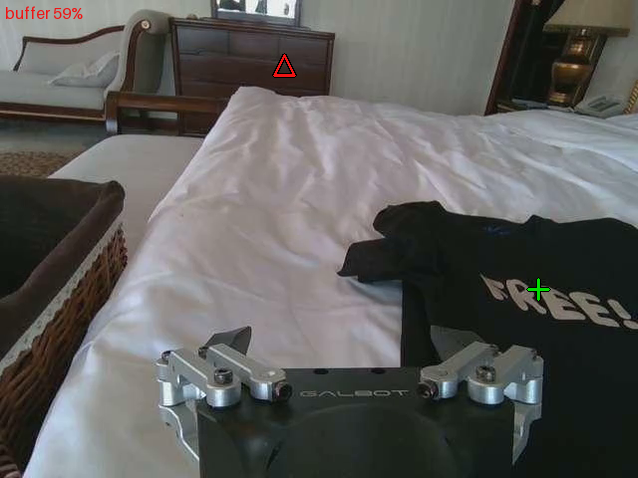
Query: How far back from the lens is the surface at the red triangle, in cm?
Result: about 283.9 cm
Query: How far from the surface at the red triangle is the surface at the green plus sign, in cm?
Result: about 278.8 cm
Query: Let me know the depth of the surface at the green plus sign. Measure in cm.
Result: about 45.4 cm
